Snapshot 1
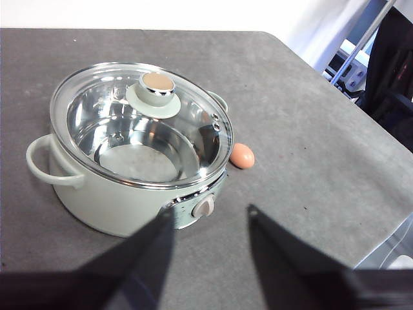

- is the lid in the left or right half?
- left
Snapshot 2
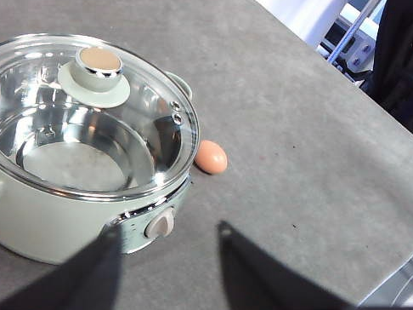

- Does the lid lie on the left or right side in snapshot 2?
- left
